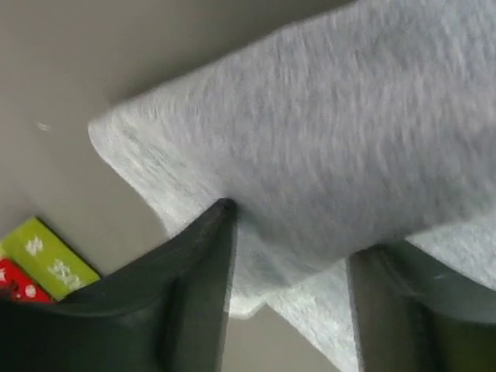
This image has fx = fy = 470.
**If this photo were rotated 180 degrees, which side would the grey cloth at (467, 112) be on, right or left?**
left

**Which edge of the red packet at (1, 274), left or right as the camera sees it, should a person grab to hold it at the end nearest the gripper?**
right

